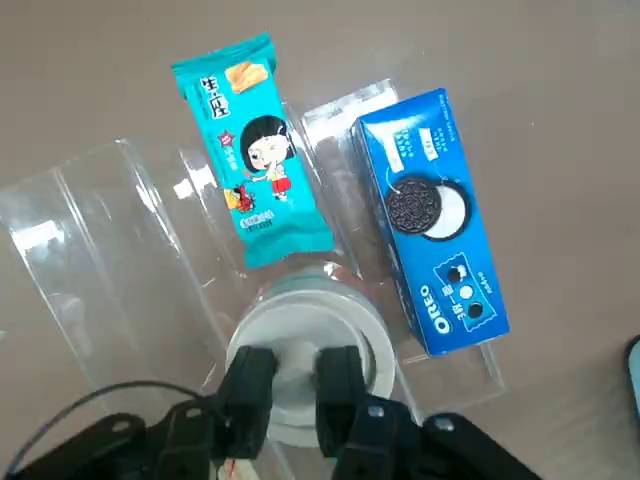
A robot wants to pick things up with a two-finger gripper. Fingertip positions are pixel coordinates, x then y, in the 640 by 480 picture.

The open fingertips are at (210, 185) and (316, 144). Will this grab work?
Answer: Yes

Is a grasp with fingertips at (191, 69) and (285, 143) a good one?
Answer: No

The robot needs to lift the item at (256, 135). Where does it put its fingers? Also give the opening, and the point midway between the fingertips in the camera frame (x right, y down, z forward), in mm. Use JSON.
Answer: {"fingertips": [[208, 178], [315, 144]], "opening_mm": 70, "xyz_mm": [-38, -51, 241]}

